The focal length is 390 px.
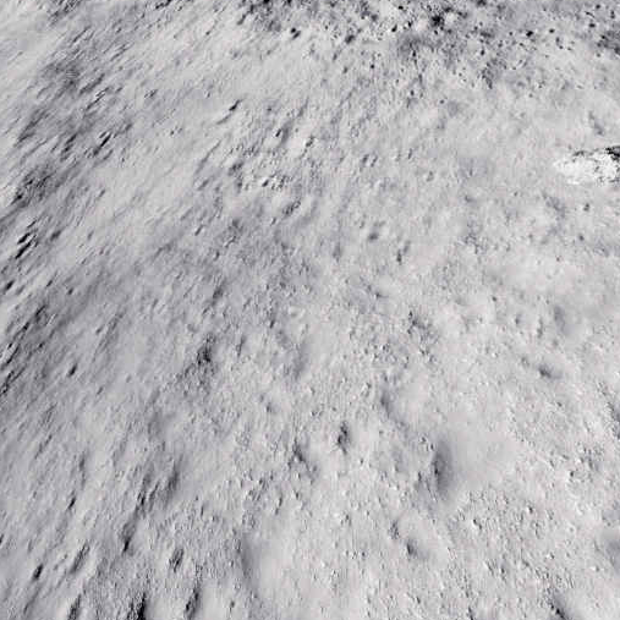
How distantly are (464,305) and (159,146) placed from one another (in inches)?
706

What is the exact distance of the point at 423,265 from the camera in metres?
10.9

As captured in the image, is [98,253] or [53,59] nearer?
[98,253]

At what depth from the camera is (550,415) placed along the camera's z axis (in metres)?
7.61

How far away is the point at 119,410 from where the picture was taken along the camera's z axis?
10.8 meters

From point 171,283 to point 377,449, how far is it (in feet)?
30.0

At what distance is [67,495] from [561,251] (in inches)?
526

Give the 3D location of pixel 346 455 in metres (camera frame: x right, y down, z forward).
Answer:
(0.73, 3.00, 8.45)

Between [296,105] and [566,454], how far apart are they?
17741 millimetres

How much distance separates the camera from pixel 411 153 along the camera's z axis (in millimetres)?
14001

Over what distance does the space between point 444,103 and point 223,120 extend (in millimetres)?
11136

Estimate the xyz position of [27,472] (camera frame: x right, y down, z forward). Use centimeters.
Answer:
(-753, 430, 1017)

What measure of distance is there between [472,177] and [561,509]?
9.25m

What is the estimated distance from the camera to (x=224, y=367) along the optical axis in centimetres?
1091

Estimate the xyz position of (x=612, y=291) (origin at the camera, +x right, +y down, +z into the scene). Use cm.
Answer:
(626, -42, 867)

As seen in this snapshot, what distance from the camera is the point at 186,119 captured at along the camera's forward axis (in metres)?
21.1

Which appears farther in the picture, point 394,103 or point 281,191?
point 394,103

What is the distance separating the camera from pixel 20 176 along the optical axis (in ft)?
72.7

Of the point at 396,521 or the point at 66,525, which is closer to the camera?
the point at 396,521

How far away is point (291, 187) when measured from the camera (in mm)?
15088

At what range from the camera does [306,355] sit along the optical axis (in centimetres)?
1038

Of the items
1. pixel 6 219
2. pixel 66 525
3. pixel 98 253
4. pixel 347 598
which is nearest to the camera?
pixel 347 598

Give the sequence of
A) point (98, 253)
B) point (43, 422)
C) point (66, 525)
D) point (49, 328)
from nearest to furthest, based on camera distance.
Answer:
point (66, 525) < point (43, 422) < point (49, 328) < point (98, 253)
